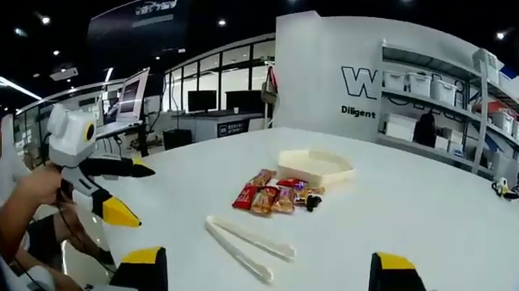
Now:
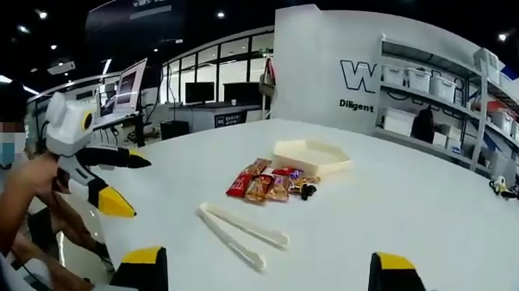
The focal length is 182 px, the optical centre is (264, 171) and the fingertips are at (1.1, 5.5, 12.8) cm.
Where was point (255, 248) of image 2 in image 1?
[262, 261]
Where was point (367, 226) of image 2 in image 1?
[371, 235]
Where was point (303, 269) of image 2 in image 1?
[309, 280]
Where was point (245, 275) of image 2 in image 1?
[252, 286]
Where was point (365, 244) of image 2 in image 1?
[369, 252]
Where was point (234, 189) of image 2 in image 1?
[240, 202]
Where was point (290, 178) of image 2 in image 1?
[295, 189]
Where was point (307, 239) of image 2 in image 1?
[313, 251]
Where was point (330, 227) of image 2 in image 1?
[335, 238]
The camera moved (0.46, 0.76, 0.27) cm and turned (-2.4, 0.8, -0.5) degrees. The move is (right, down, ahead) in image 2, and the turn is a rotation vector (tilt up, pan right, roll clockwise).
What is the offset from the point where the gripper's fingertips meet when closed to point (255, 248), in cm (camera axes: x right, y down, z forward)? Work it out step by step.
Same point in image 1: (262, 261)
Lens distortion: small
Without the rotation = (262, 261) rotated by (2.4, -0.8, 0.5) degrees = (259, 252)
Parallax in x = 259 - 255 = 4 px, too small to triangulate
Estimated depth: about 20.3 cm
Right of the camera: about -1.1 cm
Down from the camera: about 9.2 cm
Offset = (right, down, depth) - fingertips = (-1.1, 9.2, 20.3) - (1.1, 5.5, 12.8) = (-2.2, 3.7, 7.5) cm
Between the fingers? no
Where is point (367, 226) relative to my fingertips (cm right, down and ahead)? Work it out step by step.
Same point in image 1: (371, 235)
Lens distortion: too large to triangulate
Estimated depth: about 23.6 cm
Right of the camera: about 15.7 cm
Down from the camera: about 8.5 cm
Offset = (right, down, depth) - fingertips = (15.7, 8.5, 23.6) - (1.1, 5.5, 12.8) = (14.6, 3.0, 10.8) cm
Between the fingers? no
